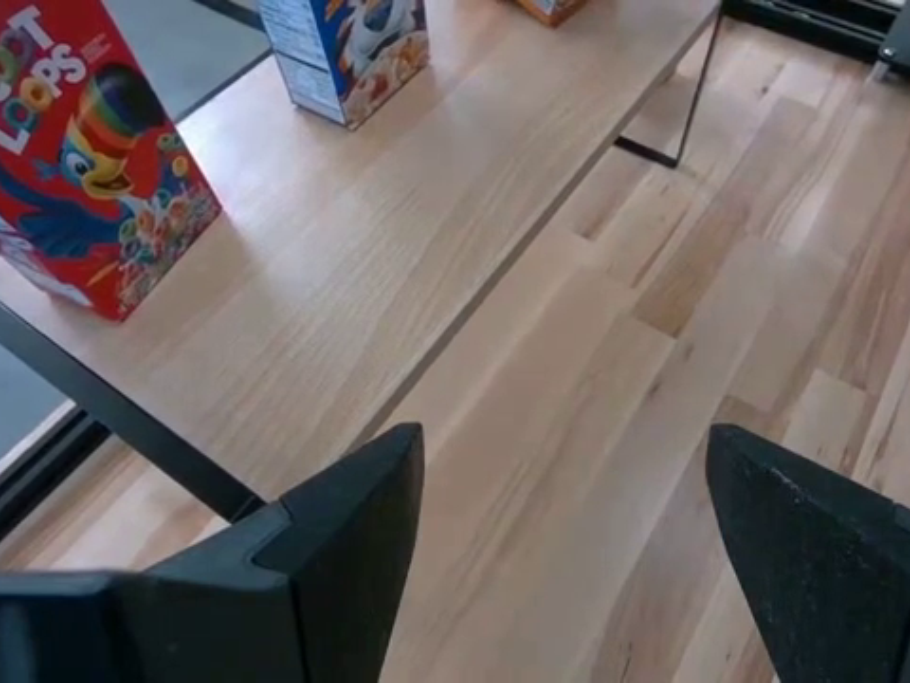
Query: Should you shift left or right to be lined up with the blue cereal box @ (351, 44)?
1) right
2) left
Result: 2
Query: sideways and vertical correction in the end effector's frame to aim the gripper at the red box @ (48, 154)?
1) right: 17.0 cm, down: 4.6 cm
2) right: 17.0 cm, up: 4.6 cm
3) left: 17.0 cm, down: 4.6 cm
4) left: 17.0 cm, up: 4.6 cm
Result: 4
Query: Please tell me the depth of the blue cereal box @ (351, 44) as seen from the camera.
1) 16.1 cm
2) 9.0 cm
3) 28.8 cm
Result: 3
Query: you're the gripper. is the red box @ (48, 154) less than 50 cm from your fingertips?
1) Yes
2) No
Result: 1
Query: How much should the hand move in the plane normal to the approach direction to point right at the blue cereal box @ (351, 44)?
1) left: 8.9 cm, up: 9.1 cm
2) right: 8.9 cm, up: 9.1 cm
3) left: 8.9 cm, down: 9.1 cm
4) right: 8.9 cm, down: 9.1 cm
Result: 1
